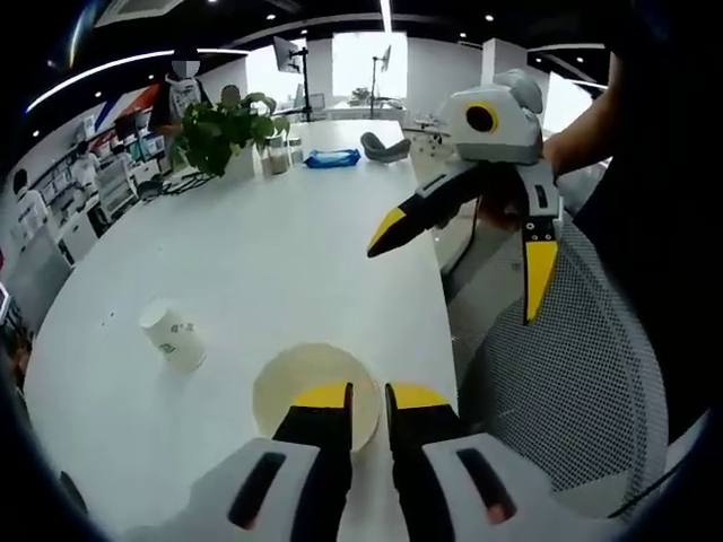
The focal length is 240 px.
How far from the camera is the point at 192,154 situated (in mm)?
527

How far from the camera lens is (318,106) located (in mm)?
3870

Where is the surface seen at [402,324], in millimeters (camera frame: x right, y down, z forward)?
(44, 67, 287)

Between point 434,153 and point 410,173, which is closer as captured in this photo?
point 410,173

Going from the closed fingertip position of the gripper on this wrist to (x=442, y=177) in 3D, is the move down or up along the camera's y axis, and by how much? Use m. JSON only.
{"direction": "up", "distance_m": 0.137}

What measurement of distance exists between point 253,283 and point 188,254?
208 millimetres

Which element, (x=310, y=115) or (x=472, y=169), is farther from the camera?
(x=310, y=115)

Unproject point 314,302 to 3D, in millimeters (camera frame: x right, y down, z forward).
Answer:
(-70, 42, 312)

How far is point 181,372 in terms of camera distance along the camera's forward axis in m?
0.22

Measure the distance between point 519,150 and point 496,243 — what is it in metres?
0.16

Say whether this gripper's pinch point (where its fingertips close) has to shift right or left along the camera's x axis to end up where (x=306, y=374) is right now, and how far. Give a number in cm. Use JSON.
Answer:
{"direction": "left", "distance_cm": 3.4}

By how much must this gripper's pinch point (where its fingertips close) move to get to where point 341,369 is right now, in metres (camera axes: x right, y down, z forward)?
(-0.012, 0.007, 0.005)

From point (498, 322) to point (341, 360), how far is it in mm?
226

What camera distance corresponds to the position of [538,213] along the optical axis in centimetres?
12.6

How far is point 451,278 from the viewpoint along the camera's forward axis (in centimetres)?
34.3

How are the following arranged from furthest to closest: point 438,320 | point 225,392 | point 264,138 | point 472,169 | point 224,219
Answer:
point 264,138 > point 224,219 > point 438,320 > point 225,392 > point 472,169

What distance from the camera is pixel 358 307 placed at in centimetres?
30.7

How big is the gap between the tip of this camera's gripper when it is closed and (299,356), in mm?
39

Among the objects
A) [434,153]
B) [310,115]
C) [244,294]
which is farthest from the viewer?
[434,153]

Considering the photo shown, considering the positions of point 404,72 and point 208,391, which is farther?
point 404,72

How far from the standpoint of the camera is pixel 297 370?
0.431 ft

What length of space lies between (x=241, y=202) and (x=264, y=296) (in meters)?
0.36

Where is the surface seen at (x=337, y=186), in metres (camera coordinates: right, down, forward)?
(-0.076, -0.215, 0.587)

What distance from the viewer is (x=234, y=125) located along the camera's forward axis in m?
0.51

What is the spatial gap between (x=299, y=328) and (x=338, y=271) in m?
0.11

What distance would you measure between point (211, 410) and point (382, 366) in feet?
0.67

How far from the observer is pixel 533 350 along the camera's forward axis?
0.20m
